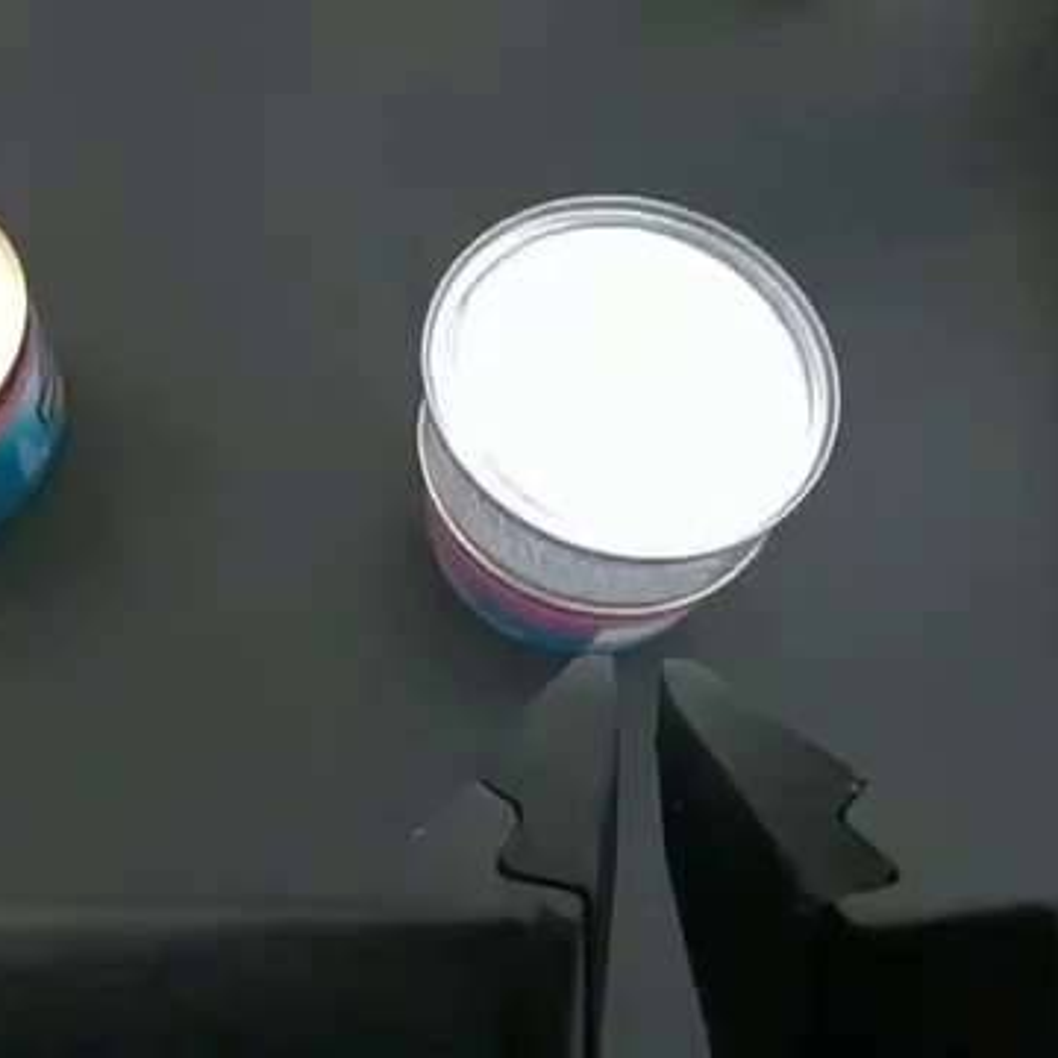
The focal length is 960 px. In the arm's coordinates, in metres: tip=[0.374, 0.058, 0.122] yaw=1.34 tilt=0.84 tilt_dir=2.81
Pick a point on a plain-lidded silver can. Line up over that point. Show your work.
Plain-lidded silver can: at (618, 412)
Going straight down, the gripper lands at: (539, 860)
Gap right in the image ≈ 0.007 m
Gap up in the image ≈ 0.074 m
Image right, in the arm's axes = (cos(yaw), sin(yaw)) = (cos(1.34), sin(1.34)) = (0.229, 0.973)
Image up, in the arm's axes = (-sin(yaw), cos(yaw)) = (-0.973, 0.229)
Move = gap right × image right + gap up × image up = 0.007 × (0.229, 0.973) + 0.074 × (-0.973, 0.229) = (-0.070, 0.024) m
Target = tip + move = (0.374, 0.058) + (-0.070, 0.024) = (0.304, 0.082) m
Length of the move = √((-0.070)² + 0.024²) = 0.074 m
Lined up before moving (within 0.02 m)? 0.074 ≥ 0.02, so no
